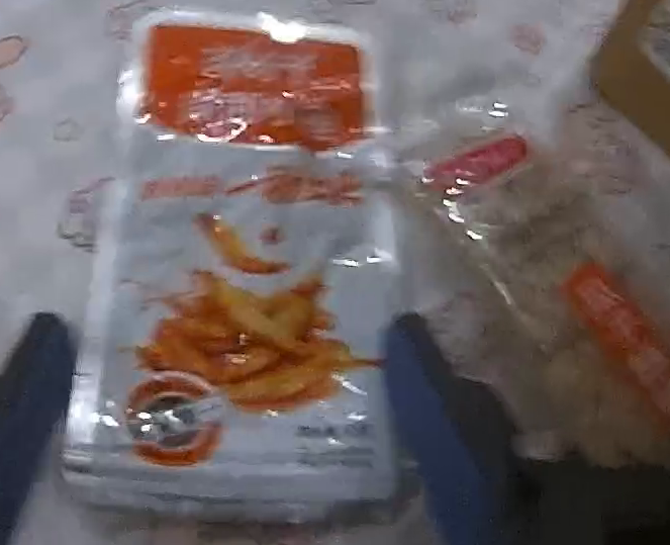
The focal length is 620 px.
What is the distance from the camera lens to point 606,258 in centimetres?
15.0

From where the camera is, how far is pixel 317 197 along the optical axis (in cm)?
14.5

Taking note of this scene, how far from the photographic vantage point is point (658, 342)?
0.13 meters

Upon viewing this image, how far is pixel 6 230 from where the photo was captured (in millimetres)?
132

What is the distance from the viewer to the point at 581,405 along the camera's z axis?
129mm

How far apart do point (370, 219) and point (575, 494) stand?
3.33 inches

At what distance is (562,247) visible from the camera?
0.491 ft

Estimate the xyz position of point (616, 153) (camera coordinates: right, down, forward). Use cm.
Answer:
(8.8, -3.2, 17.4)

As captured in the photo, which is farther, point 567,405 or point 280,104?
point 280,104

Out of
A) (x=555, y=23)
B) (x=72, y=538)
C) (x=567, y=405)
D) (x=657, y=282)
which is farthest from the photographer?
(x=555, y=23)

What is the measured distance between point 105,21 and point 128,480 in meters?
0.13

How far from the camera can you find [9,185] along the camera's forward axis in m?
0.14

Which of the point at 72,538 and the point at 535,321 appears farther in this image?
the point at 535,321

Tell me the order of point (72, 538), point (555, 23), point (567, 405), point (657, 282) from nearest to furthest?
point (72, 538)
point (567, 405)
point (657, 282)
point (555, 23)

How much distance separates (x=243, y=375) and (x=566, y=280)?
0.08 metres

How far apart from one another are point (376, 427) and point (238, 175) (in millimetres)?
67

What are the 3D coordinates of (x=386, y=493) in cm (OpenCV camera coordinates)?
(1.2, 4.5, 12.1)

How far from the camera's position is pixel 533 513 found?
7.7 cm

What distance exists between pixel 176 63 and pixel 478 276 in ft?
0.33

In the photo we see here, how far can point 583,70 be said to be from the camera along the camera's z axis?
0.618 feet

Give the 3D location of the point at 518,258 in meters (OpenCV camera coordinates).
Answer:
(0.045, -0.002, 0.147)

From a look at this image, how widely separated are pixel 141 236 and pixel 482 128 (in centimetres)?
9.7

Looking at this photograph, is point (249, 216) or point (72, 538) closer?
point (72, 538)
